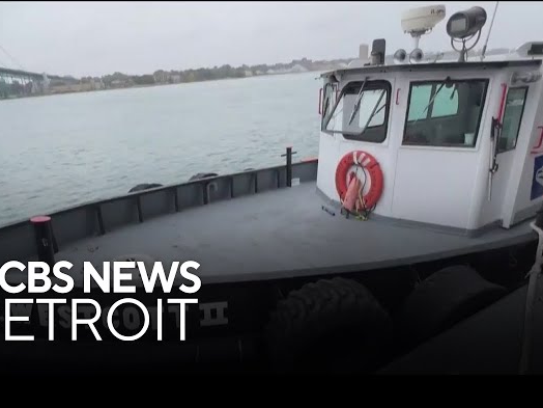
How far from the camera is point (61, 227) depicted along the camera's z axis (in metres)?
4.96

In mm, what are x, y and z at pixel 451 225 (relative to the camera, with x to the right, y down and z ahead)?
(2028, 243, 4670)

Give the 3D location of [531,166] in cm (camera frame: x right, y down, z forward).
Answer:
(295, -43, 471)

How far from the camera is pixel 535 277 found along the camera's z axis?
2458 mm

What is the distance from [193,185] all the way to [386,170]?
2.92 meters

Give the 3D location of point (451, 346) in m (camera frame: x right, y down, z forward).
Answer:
(1.15, 0.91, 2.69)

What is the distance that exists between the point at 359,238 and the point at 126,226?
10.1 ft

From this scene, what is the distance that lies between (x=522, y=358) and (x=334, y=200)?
3.49m

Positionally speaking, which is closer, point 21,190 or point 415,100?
point 415,100

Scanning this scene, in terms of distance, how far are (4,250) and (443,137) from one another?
4943mm

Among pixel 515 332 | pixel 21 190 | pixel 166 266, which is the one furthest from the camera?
pixel 21 190

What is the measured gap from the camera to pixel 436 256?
11.9 feet

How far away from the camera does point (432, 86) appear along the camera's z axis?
4.34m

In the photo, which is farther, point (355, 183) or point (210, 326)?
point (355, 183)

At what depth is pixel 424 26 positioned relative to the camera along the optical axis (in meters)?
4.70

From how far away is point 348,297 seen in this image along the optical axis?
313 centimetres

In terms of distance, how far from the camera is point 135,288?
294 cm

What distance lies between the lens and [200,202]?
6.35 m

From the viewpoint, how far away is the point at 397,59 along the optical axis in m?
4.59

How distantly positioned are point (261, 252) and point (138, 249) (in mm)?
1489

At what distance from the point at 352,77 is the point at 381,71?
0.44m

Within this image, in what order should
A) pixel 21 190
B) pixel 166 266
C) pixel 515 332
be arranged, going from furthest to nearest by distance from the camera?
1. pixel 21 190
2. pixel 166 266
3. pixel 515 332

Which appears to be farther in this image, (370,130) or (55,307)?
(370,130)
